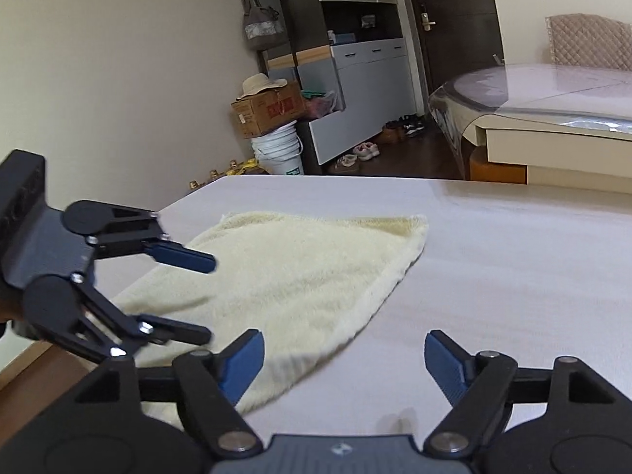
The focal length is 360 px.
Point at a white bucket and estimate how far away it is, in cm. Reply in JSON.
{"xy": [278, 151], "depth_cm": 212.8}
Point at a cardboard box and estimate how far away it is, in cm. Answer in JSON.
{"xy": [270, 109], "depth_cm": 202.3}
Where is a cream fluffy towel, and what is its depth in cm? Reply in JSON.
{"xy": [308, 282], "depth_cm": 29.4}
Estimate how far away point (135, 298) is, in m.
0.336
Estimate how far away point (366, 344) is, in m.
0.227
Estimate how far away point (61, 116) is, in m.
1.282
